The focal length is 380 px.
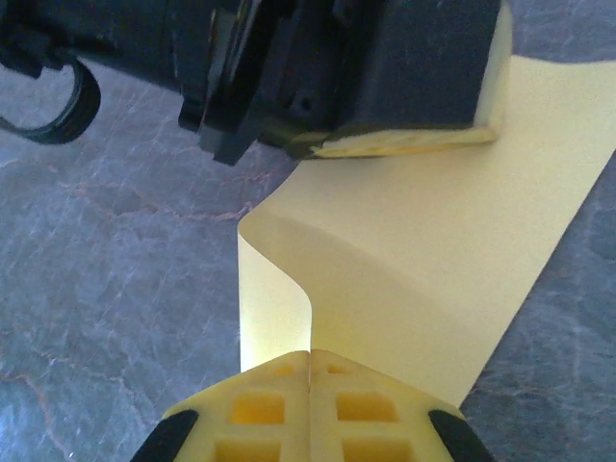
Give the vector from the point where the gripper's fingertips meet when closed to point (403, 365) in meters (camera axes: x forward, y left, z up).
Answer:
(0.021, -0.028, -0.007)

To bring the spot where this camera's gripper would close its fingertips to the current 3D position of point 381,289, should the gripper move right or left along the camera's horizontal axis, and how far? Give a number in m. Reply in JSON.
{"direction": "right", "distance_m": 0.023}

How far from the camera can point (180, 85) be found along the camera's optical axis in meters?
0.091

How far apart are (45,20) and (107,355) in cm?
13.6

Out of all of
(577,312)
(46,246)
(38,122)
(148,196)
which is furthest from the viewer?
(38,122)

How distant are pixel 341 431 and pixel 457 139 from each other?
89 mm

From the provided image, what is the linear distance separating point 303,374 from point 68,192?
21.7 cm

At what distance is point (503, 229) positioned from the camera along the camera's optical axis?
11.7 cm

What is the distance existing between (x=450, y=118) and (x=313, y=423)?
7.5 cm

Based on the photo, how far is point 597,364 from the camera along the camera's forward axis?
9.6cm

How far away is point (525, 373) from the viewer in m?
0.102

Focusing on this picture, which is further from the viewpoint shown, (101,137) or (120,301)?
(101,137)

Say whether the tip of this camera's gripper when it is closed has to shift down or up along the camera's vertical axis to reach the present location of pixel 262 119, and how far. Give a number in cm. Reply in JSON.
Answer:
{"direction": "up", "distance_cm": 6.0}

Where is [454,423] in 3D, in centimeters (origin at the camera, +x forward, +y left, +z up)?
(5.9, -2.3, -3.1)

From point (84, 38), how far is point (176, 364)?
117 millimetres

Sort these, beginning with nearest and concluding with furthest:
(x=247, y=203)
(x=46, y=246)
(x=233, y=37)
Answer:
1. (x=233, y=37)
2. (x=247, y=203)
3. (x=46, y=246)

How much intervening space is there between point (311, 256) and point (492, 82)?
0.265 ft

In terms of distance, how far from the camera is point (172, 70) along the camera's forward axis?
88 mm

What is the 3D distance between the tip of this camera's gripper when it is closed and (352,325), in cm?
3.4

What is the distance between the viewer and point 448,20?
0.297 feet

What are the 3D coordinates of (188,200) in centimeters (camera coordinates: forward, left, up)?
(18.1, 6.0, 1.3)

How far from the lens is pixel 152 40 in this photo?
82 millimetres

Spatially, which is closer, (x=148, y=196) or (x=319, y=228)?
(x=319, y=228)

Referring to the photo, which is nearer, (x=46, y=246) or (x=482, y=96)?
(x=482, y=96)

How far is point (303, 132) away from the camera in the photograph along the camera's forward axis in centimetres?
9.0

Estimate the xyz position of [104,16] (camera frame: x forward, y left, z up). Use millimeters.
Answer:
(80, 44, 45)

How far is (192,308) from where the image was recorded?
156 mm
